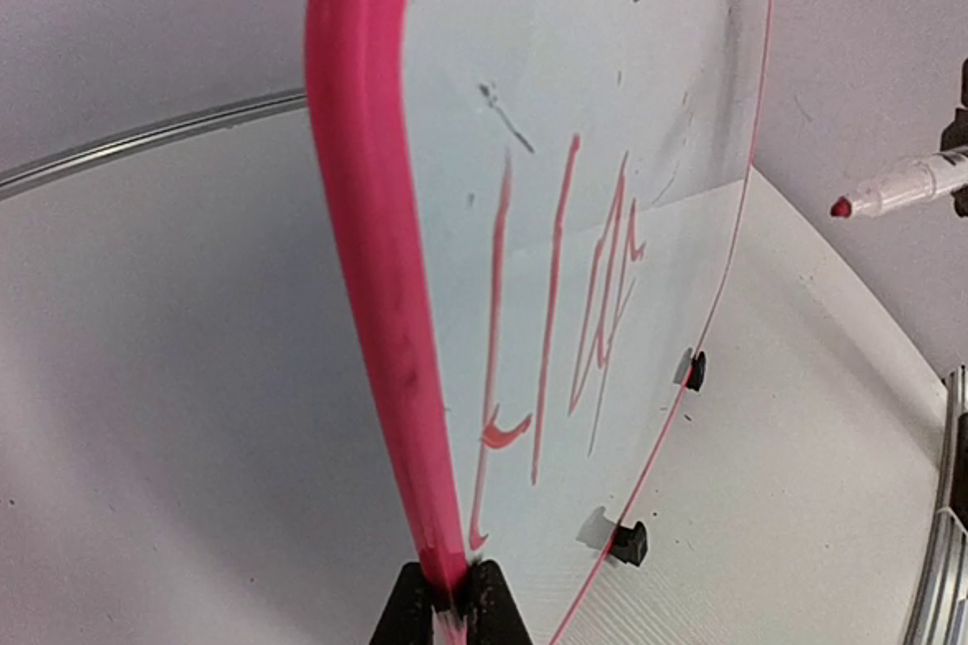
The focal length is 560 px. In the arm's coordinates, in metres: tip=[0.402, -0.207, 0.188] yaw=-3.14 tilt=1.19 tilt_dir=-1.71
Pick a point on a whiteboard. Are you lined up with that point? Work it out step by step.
Whiteboard: at (533, 215)
Where the gripper would land if lowered straight down: (457, 579)
Gap right in the picture ≈ -0.010 m (measured parallel to the ground, though from here the point appears right of the landing spot)
Gap up in the picture ≈ 0.028 m
Picture right, in the arm's axes = (cos(yaw), sin(yaw)) = (cos(-3.14), sin(-3.14)) = (-1.000, -0.002)
Picture up, in the arm's axes = (-sin(yaw), cos(yaw)) = (0.002, -1.000)
Move = gap right · picture right + gap up · picture up = -0.010 · (-1.000, -0.002) + 0.028 · (0.002, -1.000) = (0.010, -0.028) m
New position = tip + move = (0.402, -0.207) + (0.010, -0.028) = (0.412, -0.235) m
Length of the move = √(0.010² + (-0.028)²) = 0.030 m
Lined up (within 0.02 m)? 0.030 ≥ 0.02, so no
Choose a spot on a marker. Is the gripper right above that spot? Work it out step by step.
Marker: at (922, 180)
Where the gripper would land if lowered straight down: (457, 579)
Gap right in the picture ≈ 0.082 m
Gap up in the picture ≈ 0.057 m
Picture right, in the arm's axes = (cos(yaw), sin(yaw)) = (cos(-3.14), sin(-3.14)) = (-1.000, -0.002)
Picture up, in the arm's axes = (-sin(yaw), cos(yaw)) = (0.002, -1.000)
Move = gap right · picture right + gap up · picture up = 0.082 · (-1.000, -0.002) + 0.057 · (0.002, -1.000) = (-0.082, -0.057) m
New position = tip + move = (0.402, -0.207) + (-0.082, -0.057) = (0.320, -0.264) m
Length of the move = √((-0.082)² + (-0.057)²) = 0.100 m
Lined up (within 0.02 m)? 0.100 ≥ 0.02, so no
